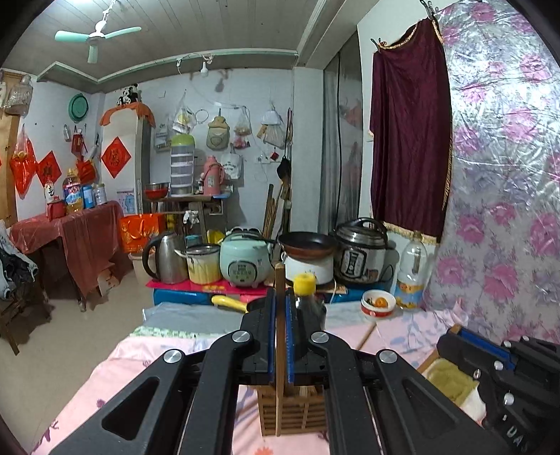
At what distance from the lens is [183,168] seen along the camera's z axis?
1.87 metres

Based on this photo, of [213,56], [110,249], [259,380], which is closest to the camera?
[259,380]

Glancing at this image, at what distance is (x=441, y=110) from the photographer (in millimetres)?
506

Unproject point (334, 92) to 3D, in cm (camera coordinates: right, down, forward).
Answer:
(58.2, -145.3, 198.7)

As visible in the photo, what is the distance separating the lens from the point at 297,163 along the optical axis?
215.4 cm

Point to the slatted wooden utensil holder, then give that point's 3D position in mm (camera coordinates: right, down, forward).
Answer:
(304,410), at (37, 268, 239)

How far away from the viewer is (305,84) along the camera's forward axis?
193.7 cm

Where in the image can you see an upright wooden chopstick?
(278, 406)

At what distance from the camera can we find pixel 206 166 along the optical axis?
1902 mm

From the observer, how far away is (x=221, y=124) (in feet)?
6.92

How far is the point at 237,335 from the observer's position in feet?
0.25

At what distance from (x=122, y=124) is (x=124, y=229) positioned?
1132 mm

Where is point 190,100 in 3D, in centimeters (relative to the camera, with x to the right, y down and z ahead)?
(-100.3, -144.5, 202.4)

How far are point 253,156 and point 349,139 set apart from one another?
1.05 meters

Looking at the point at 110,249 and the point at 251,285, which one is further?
the point at 110,249

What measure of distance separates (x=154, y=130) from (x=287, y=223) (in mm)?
1874

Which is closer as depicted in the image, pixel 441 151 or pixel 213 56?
pixel 441 151

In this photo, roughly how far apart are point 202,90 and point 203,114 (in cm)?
31.2

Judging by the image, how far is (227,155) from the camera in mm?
2168
